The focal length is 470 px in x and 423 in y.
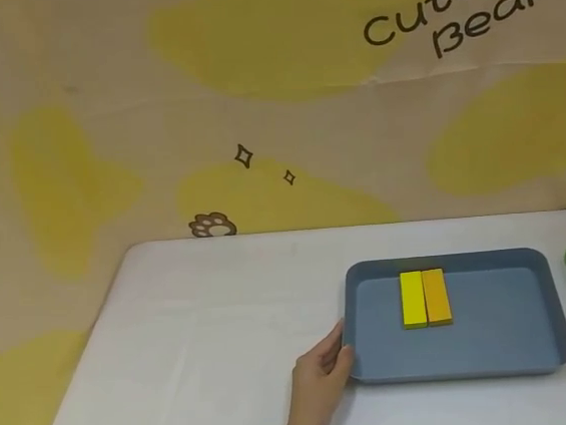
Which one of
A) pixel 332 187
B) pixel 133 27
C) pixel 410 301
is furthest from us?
pixel 332 187

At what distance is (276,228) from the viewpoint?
792 mm

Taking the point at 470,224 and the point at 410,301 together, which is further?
the point at 470,224

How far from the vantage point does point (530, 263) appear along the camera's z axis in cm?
58.9

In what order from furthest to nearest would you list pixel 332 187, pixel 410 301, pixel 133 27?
pixel 332 187
pixel 410 301
pixel 133 27

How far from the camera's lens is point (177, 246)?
2.700ft

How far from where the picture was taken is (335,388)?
1.713 ft

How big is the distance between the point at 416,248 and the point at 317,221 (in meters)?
0.173

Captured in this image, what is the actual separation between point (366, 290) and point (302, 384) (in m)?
0.184

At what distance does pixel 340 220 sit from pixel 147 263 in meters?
0.322

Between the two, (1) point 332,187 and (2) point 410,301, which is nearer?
(2) point 410,301

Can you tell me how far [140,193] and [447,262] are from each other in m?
0.460

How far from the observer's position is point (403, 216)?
725mm

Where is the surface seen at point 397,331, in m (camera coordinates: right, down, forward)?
(0.147, 0.172, 0.593)

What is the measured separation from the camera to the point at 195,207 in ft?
2.542

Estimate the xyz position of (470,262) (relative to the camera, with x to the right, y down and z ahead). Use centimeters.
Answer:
(26.1, 7.6, 62.7)

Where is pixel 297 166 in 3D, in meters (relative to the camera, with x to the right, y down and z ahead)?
(0.022, -0.071, 0.674)

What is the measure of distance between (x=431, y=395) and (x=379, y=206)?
318 millimetres

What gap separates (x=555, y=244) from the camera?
59.6 cm

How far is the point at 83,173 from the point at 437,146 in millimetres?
473

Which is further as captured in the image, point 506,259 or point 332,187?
point 332,187

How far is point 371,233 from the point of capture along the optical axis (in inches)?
29.01

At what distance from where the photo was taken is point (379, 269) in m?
0.661
